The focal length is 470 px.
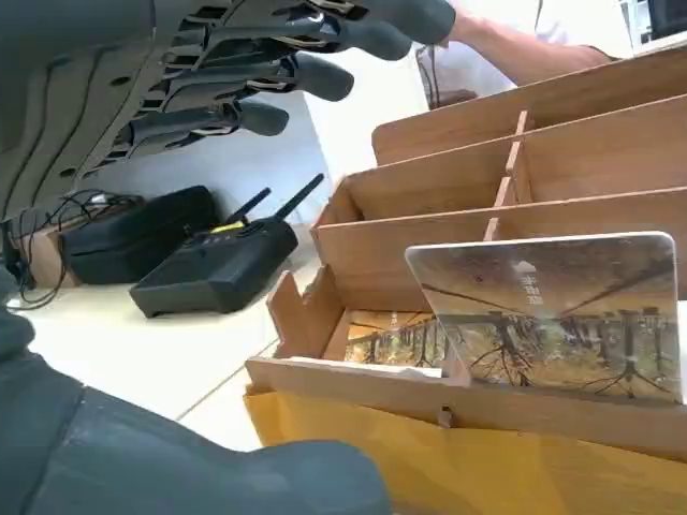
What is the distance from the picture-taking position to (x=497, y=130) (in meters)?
0.25

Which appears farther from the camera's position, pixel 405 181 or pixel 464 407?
pixel 405 181

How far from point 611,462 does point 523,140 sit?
5.63 inches

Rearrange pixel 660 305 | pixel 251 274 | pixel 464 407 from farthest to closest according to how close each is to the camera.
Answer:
1. pixel 251 274
2. pixel 464 407
3. pixel 660 305

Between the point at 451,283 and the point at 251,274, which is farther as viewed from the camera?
the point at 251,274

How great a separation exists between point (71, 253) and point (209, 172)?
0.28 metres

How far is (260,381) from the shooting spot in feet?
0.67

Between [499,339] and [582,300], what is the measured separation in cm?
2.7

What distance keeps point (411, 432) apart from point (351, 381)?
2.7cm

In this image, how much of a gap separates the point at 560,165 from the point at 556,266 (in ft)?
0.45

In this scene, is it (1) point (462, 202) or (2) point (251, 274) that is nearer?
(1) point (462, 202)

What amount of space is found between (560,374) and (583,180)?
123 mm

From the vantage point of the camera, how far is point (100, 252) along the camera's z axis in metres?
0.74

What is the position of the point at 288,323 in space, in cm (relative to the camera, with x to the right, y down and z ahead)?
(-2.7, 3.3, 23.1)

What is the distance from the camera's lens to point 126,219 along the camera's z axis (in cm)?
72.9

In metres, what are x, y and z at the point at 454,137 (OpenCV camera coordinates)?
(0.062, -0.066, 0.259)

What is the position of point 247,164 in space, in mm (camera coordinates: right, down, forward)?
(-157, -152, 761)

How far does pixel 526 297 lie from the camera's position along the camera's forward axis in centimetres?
10.6

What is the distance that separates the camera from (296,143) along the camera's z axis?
27.17 inches

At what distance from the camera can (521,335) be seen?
11.6 centimetres

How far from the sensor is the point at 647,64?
0.20 metres

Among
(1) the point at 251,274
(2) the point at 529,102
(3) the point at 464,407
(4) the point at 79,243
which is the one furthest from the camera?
(4) the point at 79,243

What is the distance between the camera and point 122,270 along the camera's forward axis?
2.420 feet
